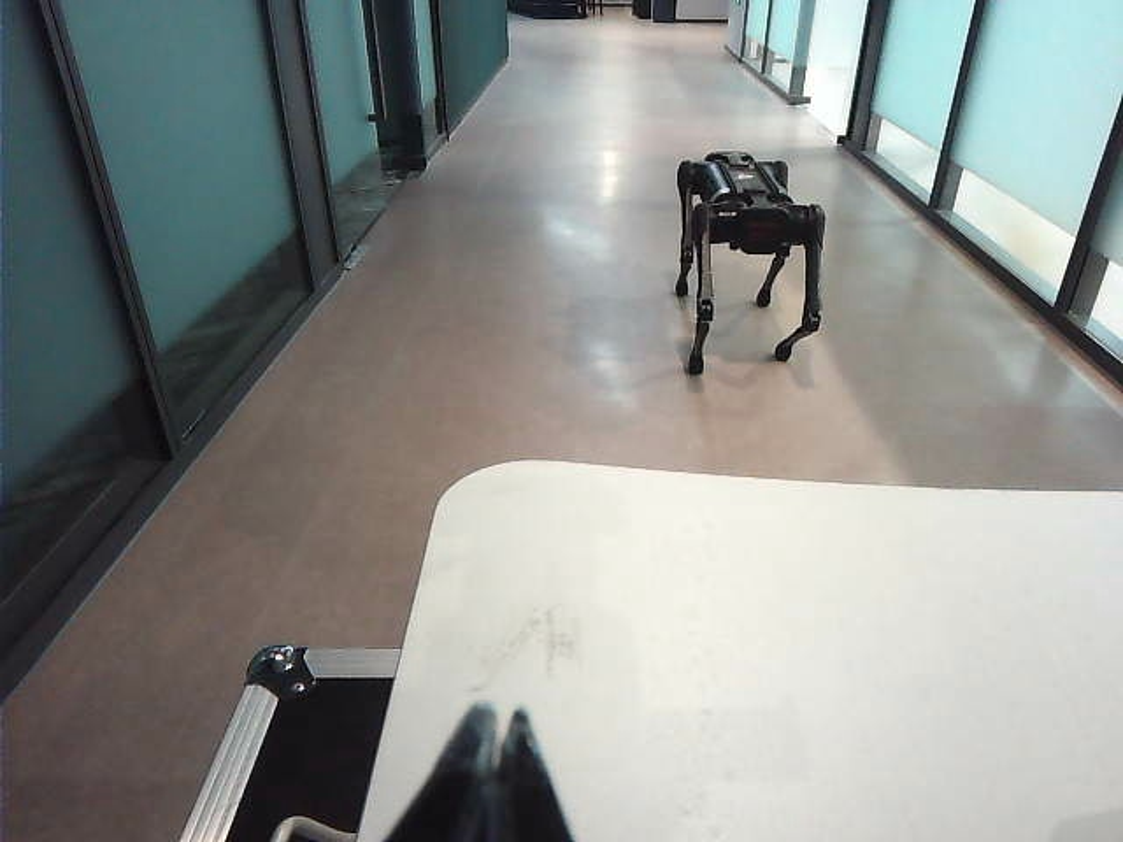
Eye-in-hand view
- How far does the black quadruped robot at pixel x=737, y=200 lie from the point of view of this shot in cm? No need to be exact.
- Roughly 198 cm.
